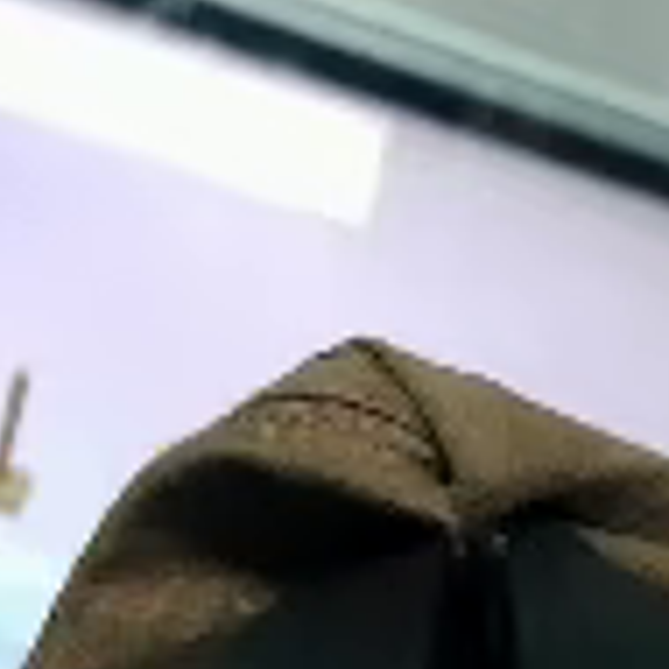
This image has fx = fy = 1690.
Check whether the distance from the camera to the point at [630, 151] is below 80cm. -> No.
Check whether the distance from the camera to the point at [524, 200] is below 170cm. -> Yes.
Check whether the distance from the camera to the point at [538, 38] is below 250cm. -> Yes.
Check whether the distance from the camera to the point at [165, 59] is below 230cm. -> Yes.
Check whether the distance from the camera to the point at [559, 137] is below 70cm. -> No.
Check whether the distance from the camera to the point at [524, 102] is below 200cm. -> Yes.
